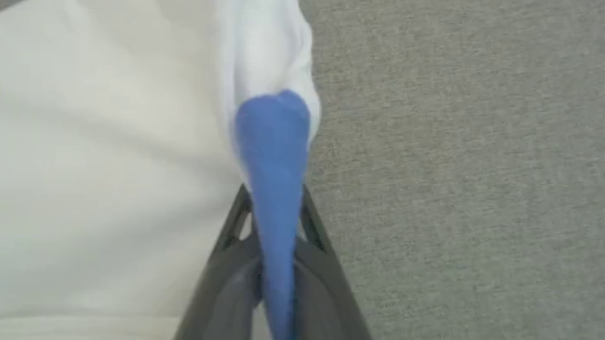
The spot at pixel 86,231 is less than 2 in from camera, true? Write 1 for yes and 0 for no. 0
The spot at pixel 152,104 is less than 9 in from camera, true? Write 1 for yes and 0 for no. 1
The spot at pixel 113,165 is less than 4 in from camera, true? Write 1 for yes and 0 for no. 0
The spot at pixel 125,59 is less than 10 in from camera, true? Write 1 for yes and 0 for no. 1
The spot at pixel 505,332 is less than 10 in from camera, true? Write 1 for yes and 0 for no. 1
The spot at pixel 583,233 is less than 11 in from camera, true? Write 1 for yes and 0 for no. 1
